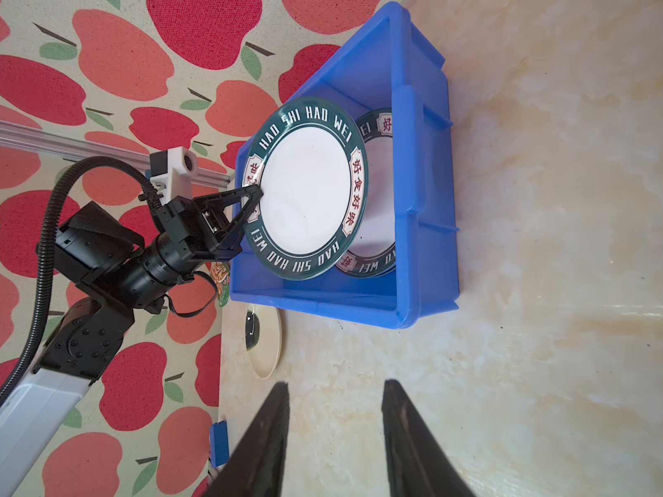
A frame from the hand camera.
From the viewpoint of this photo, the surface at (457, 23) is 277mm away.
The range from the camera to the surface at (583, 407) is 189mm.
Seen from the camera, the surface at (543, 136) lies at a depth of 214mm.
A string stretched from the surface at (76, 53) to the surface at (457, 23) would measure 575mm.
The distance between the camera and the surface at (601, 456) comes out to 181mm.
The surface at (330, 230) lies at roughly 284mm from the camera.
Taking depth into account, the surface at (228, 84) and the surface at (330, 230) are 401mm apart.
